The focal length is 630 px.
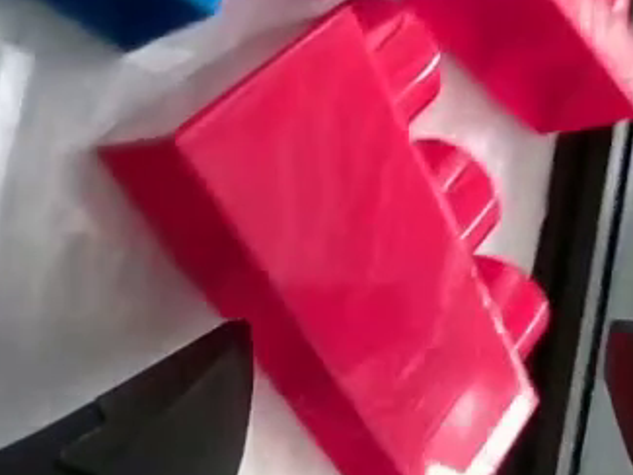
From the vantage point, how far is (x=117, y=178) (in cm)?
11.6

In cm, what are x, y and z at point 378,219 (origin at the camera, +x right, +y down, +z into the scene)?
(1.2, -0.3, 11.7)

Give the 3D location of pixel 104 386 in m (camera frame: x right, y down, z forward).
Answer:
(-0.039, 0.027, 0.118)

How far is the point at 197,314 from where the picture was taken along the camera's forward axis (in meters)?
0.13

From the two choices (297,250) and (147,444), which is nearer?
(147,444)

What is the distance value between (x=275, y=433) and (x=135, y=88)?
0.08 metres

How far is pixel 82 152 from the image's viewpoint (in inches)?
4.47

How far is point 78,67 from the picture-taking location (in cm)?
11.2

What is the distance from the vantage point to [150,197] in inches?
4.45

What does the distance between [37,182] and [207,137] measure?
0.03 meters

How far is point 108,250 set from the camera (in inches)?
4.61

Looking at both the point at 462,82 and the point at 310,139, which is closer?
the point at 310,139

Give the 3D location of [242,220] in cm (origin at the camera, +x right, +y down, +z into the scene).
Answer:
(-1.2, -0.3, 10.3)

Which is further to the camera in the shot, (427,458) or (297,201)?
(427,458)

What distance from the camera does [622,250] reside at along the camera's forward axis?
0.19 meters

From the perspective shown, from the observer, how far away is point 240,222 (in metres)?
0.10

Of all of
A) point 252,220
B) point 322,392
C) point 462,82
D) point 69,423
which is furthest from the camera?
point 462,82

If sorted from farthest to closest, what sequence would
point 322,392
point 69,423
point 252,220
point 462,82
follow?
1. point 462,82
2. point 322,392
3. point 252,220
4. point 69,423

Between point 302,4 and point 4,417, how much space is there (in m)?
0.10

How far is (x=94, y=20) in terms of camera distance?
0.11 m

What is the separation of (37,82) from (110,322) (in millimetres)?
43

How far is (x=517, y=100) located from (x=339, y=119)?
85mm
